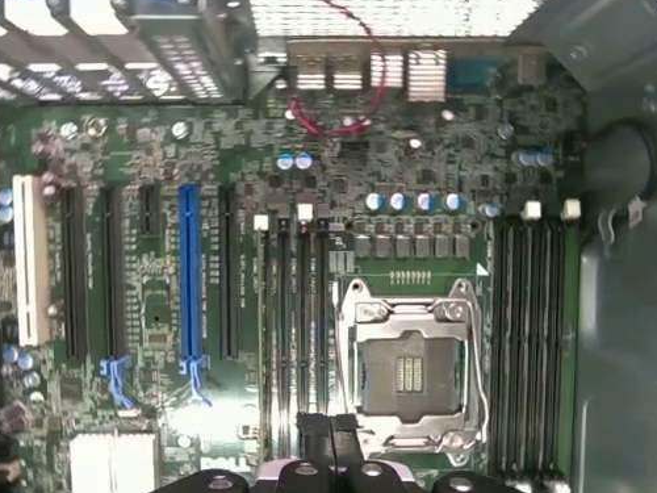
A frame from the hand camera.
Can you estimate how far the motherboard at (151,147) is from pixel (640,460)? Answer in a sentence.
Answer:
The segment joining pixel (640,460) and the motherboard at (151,147) has a length of 11.1in.
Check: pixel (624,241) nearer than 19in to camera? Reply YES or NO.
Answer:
YES
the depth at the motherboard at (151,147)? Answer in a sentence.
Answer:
Relative to the camera, the motherboard at (151,147) sits at a depth of 10.7in.
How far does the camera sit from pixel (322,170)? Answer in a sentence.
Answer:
Measured from the camera, pixel (322,170) is 10.9in away.
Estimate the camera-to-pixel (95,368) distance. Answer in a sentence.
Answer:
In camera coordinates, pixel (95,368) has a depth of 10.7in.
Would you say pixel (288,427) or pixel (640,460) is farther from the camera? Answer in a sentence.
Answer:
Of pixel (288,427) and pixel (640,460), the one farther from the camera is pixel (288,427).
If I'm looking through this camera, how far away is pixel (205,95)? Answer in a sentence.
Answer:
Pixel (205,95) has a depth from the camera of 10.0in.
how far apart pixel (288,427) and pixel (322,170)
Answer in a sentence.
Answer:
The 3D distance between pixel (288,427) and pixel (322,170) comes to 5.5in.
